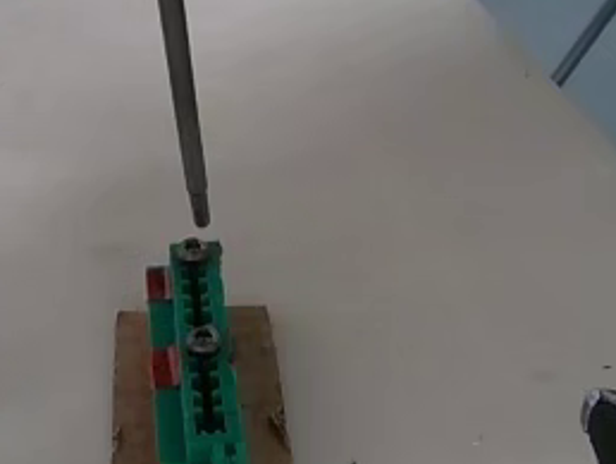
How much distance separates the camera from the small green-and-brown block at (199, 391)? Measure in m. About 0.138 m from the camera.
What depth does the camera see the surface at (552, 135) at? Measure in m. Roughly 0.216 m.
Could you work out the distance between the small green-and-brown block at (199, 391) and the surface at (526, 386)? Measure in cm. About 5.6 cm apart.
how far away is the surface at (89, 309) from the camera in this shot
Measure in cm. The surface at (89, 309) sits about 16.7 cm away.
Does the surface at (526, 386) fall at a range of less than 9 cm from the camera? No
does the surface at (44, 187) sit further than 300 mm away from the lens No
